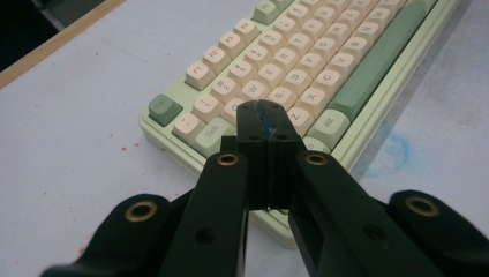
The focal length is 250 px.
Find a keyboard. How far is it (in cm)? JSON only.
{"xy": [321, 55], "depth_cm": 18.2}
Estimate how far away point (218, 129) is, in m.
0.16
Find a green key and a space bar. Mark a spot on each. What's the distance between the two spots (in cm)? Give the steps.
Green key: pixel (165, 109), depth ≈ 17.3 cm
Space bar: pixel (353, 95), depth ≈ 15.6 cm
Offset across the image ≈ 12.3 cm
Depth offset = 17.3 - 15.6 = 1.7 cm
Distance = √(offset across the image² + depth offset²) = √(12.3² + 1.7²) = 12.4 cm
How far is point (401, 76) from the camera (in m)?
0.17
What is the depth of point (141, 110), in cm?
23.4
